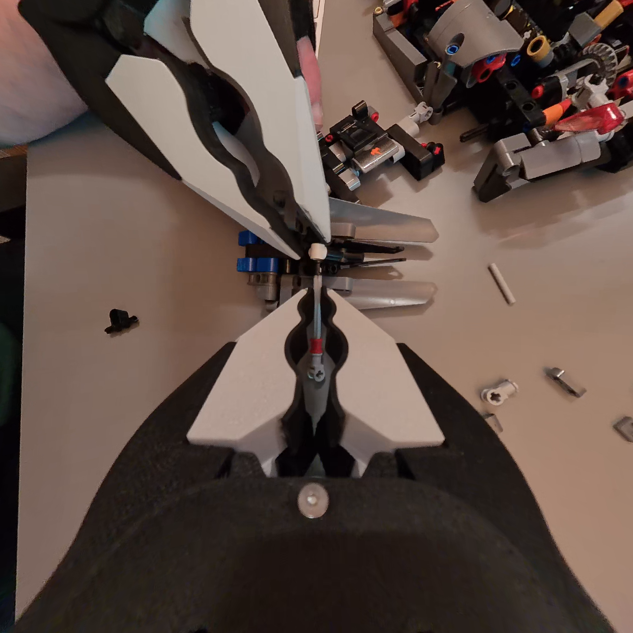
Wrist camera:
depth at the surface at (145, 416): 6.8 inches
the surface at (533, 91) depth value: 5.6 inches
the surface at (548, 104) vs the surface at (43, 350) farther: the surface at (43, 350)
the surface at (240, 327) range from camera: 6.8 inches
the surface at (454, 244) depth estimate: 6.2 inches
